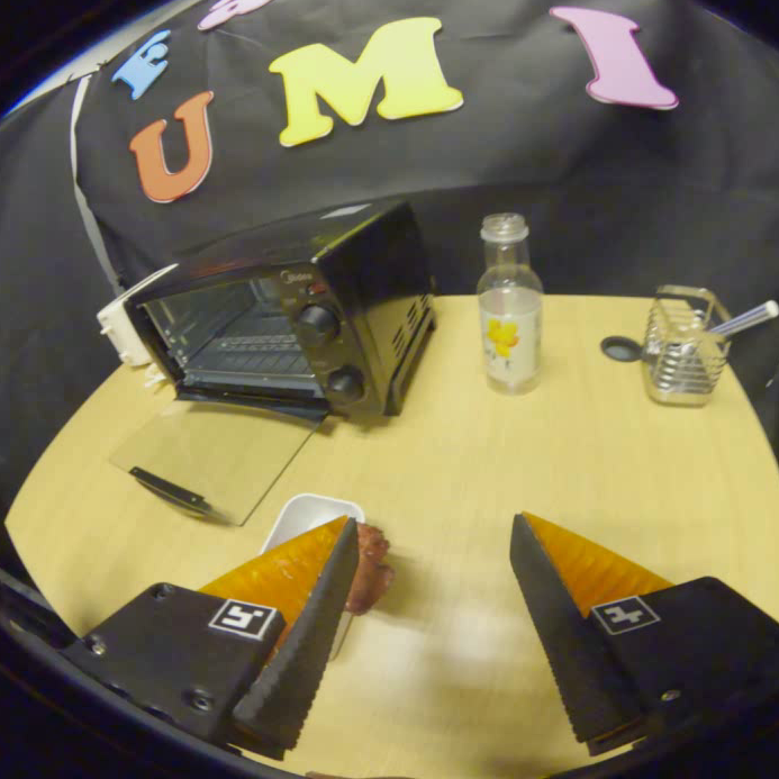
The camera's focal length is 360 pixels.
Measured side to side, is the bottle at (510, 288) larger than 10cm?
nope
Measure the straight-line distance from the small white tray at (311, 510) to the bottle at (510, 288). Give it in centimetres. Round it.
26cm
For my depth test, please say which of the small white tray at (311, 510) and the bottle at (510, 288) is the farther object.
the bottle
